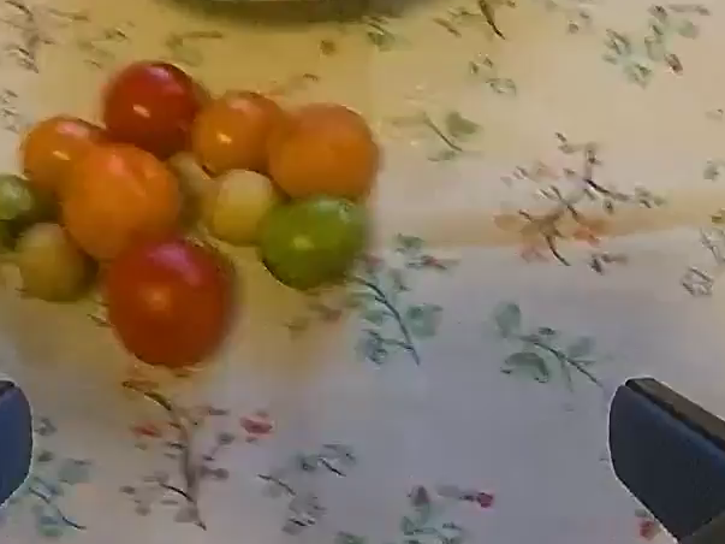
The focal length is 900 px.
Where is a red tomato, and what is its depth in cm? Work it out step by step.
Pixel: (170, 293)
Edge pixels: (163, 241), (178, 365)
Span in the image = sqrt((178 - 163)^2 + (365 - 241)^2) = 125 px
Real span: about 3.9 cm
Distance from the camera = focal length * real span / span in the image = 900 * 3.9 / 125 = 28.1 cm
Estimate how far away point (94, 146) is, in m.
0.320
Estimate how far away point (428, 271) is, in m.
0.286
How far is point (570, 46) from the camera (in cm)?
33.8
